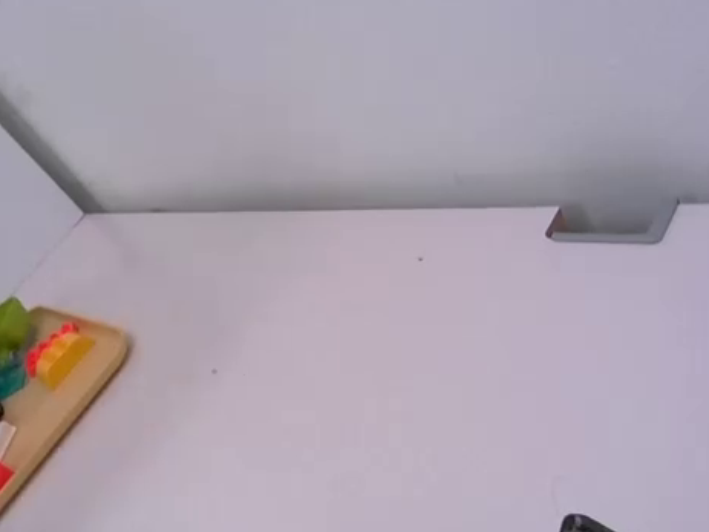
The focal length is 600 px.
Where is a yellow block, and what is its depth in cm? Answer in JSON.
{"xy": [71, 347], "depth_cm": 58.8}
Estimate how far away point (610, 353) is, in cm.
29.4
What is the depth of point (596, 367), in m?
0.293
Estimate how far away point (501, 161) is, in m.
0.408
